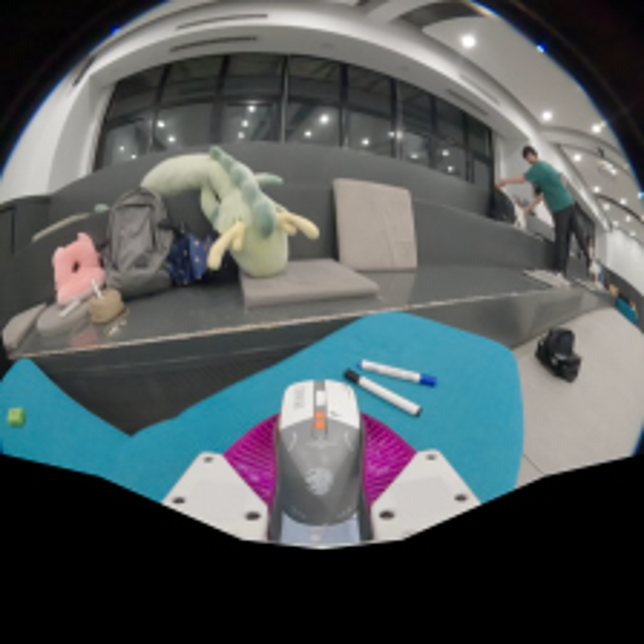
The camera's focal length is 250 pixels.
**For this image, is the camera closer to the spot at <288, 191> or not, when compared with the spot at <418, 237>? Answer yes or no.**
Yes

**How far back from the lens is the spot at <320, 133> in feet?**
7.1 feet

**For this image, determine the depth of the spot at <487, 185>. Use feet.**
10.4 feet

